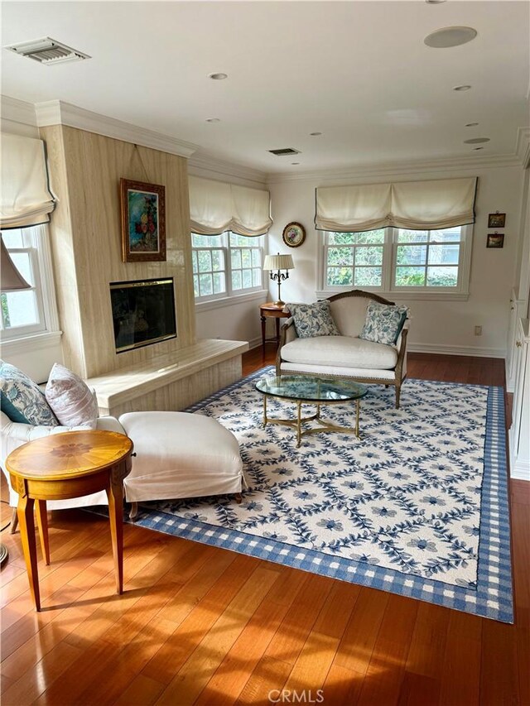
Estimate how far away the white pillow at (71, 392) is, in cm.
261.3
